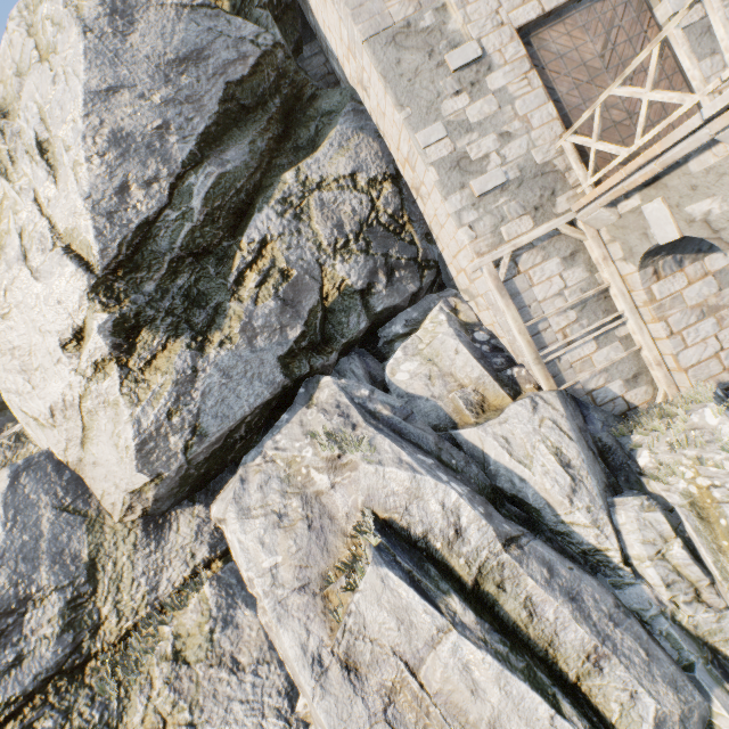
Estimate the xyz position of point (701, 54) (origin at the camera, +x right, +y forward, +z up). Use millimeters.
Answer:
(7196, 7793, 6636)

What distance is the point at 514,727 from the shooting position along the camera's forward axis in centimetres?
497

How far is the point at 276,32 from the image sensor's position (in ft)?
30.7

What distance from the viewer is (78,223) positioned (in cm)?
724

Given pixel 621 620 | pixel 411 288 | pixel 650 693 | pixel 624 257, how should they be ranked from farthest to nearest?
1. pixel 411 288
2. pixel 624 257
3. pixel 621 620
4. pixel 650 693

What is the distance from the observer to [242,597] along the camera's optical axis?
23.3ft

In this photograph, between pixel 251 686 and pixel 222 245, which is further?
pixel 222 245

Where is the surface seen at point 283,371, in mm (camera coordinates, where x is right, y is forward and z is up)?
(-1812, 8109, -165)

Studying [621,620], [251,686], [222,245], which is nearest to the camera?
[621,620]

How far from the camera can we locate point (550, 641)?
5.36 metres

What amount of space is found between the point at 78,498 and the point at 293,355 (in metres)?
6.14

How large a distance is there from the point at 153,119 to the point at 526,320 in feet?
30.4

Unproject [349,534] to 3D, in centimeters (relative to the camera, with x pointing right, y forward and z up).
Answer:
(-28, 673, -315)

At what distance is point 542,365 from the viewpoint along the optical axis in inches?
306

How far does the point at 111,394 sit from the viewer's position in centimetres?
727

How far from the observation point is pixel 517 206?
7914 mm

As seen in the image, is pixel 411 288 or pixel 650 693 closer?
pixel 650 693

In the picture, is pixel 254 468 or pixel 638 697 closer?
pixel 638 697

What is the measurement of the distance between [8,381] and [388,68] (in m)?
11.6

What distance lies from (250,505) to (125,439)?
9.05 feet

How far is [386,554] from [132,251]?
299 inches

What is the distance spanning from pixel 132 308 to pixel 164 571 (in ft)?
17.9

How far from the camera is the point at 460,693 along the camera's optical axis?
203 inches
